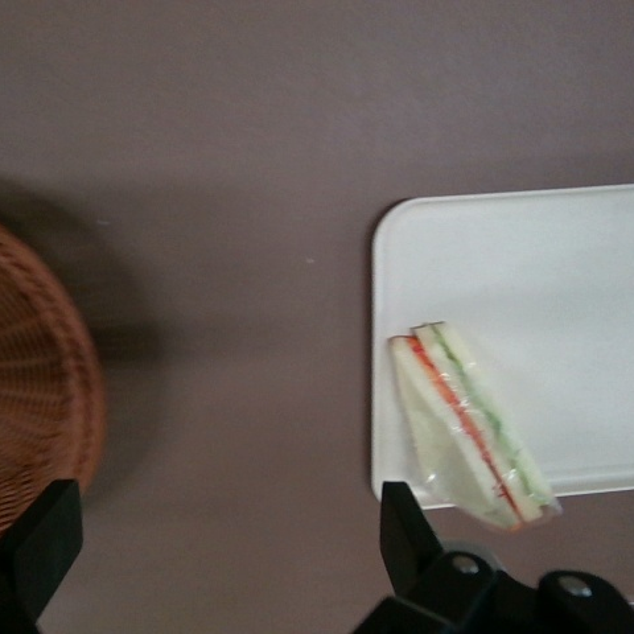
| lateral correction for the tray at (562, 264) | Right |
